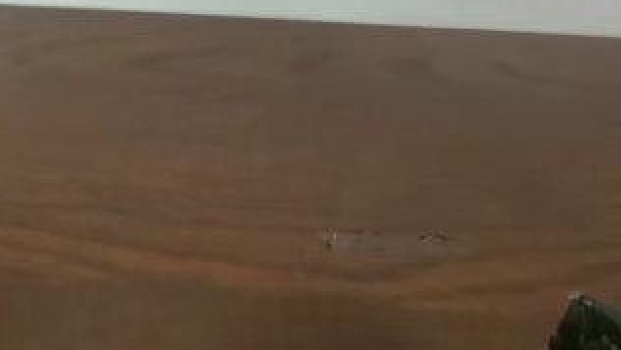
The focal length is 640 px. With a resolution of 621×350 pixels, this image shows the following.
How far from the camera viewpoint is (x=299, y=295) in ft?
1.080

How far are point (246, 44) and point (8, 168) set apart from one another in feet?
0.801

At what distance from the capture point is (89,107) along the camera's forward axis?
451 mm

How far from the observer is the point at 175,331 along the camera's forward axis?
0.989 ft

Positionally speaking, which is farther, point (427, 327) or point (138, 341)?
point (427, 327)

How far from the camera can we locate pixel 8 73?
0.480 m

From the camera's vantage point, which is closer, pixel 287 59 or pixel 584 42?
pixel 287 59

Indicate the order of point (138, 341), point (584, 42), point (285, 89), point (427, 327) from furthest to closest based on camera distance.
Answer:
1. point (584, 42)
2. point (285, 89)
3. point (427, 327)
4. point (138, 341)

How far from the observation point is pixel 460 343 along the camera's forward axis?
317 millimetres

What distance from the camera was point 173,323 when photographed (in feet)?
1.003

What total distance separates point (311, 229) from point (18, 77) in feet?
0.902

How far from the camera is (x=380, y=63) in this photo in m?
0.544

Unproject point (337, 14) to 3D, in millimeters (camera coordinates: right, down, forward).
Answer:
(23, -151, 603)

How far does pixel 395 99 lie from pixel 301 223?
0.168 m

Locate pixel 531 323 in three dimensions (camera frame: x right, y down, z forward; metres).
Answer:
(0.105, 0.071, 0.331)

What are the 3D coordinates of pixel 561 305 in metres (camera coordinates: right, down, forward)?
(0.124, 0.065, 0.343)

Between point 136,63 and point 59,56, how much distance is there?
0.068 meters

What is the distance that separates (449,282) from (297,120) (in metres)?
0.168

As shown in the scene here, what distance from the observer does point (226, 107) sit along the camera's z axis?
1.534ft

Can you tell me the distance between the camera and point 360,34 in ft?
1.933

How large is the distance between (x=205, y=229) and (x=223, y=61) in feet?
0.679

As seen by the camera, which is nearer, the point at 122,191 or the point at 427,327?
the point at 427,327

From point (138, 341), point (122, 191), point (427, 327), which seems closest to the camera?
point (138, 341)
